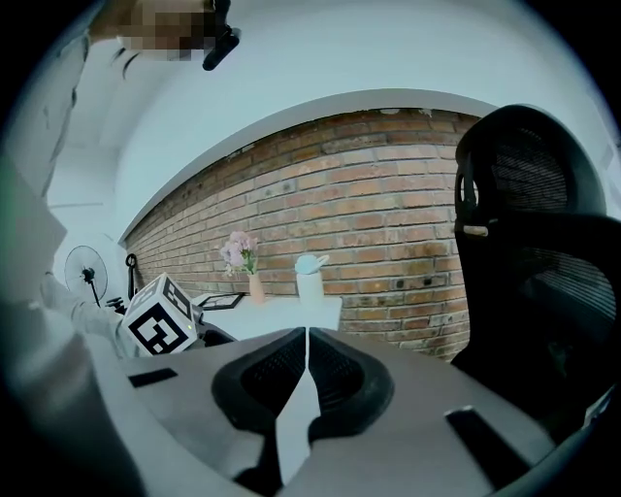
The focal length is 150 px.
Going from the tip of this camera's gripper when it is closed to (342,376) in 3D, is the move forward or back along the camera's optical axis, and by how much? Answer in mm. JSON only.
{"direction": "back", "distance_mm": 39}

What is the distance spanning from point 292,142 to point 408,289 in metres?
0.711

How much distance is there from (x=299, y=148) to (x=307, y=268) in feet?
1.491

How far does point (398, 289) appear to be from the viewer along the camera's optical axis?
475mm

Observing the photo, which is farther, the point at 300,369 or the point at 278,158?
the point at 278,158

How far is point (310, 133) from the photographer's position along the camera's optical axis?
47.5 cm

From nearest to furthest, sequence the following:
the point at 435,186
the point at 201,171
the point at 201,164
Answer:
the point at 435,186 < the point at 201,164 < the point at 201,171

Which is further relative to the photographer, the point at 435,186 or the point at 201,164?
the point at 201,164

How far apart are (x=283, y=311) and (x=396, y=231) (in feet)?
1.550

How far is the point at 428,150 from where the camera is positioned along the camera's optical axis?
37.3cm

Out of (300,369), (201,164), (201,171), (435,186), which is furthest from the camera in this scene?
(201,171)

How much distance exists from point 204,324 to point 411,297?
609 millimetres

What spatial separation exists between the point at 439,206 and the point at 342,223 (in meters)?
0.351

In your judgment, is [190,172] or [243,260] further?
[190,172]

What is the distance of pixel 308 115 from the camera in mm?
401

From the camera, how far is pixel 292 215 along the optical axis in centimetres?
54.5

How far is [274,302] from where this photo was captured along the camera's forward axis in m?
0.564

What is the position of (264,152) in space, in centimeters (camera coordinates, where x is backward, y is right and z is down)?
(-53.6, -19.6, -41.6)

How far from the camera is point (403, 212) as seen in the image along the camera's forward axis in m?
0.437

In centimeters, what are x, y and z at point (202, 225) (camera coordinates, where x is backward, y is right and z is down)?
(-69.8, -59.9, -14.3)

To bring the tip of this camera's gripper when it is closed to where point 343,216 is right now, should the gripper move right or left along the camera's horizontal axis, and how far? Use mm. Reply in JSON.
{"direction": "right", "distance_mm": 119}

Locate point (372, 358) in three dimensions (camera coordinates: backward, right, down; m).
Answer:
(-0.064, 0.032, 0.056)

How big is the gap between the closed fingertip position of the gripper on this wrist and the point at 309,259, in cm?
34.9

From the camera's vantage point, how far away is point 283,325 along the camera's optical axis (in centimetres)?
40.0

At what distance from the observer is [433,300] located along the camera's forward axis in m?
0.440

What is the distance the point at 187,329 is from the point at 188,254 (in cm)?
91.3

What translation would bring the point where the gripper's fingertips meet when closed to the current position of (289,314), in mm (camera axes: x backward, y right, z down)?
(-349, -62, 155)
